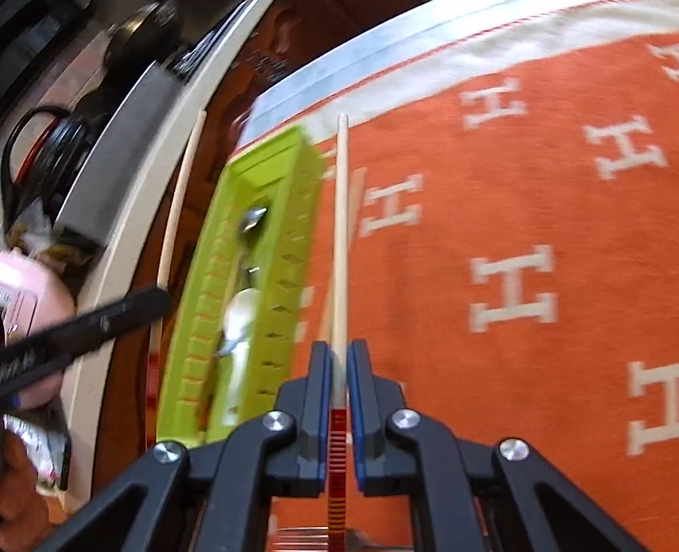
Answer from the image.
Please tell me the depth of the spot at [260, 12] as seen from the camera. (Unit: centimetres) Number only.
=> 65.7
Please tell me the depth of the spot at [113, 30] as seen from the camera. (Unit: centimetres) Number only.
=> 60.8
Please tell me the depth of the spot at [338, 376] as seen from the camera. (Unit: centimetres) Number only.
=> 11.3
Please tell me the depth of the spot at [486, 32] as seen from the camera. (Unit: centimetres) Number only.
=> 26.0
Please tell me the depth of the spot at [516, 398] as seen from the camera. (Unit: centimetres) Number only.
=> 15.4
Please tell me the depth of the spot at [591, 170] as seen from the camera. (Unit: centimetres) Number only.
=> 16.5
